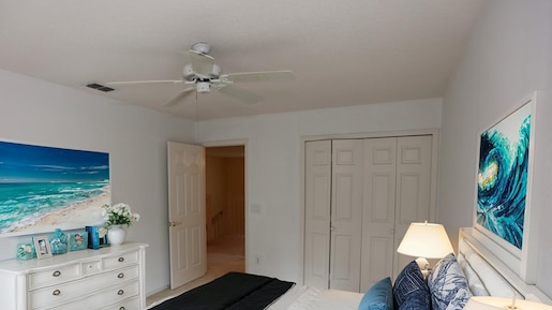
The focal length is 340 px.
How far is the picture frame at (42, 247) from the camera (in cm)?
303.9
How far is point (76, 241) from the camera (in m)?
3.367
